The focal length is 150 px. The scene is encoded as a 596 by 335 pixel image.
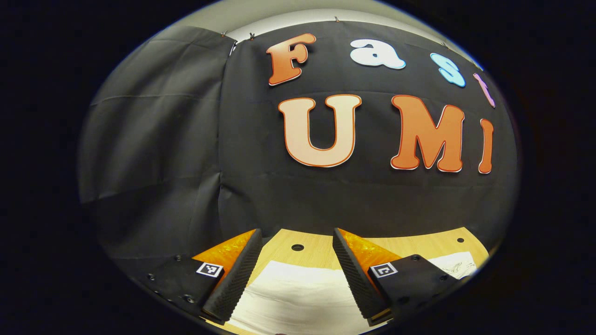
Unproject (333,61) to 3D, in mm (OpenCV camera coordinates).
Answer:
(146, -520, 452)

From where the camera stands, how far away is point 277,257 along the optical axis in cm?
49.2

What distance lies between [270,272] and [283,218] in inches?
13.26

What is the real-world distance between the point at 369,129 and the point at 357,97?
0.144m

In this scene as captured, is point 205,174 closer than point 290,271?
No

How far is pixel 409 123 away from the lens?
0.397m

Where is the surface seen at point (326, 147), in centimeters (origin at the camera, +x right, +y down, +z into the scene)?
(10.5, -9.9, 54.8)

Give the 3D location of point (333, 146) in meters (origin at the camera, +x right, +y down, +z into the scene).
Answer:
(0.129, -0.103, 0.532)

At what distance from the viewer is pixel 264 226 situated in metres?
0.711

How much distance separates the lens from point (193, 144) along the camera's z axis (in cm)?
51.2

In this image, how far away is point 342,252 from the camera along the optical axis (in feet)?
0.361

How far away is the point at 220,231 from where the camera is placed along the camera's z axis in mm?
609

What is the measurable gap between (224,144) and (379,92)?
691 millimetres

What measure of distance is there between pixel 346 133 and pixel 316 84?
264 millimetres

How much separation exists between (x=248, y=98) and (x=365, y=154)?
1.907 ft

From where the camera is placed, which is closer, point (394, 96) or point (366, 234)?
point (394, 96)

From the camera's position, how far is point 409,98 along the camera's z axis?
0.371m

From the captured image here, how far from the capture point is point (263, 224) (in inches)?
27.81

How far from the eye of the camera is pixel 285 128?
0.590 meters

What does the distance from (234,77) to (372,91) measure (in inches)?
25.25
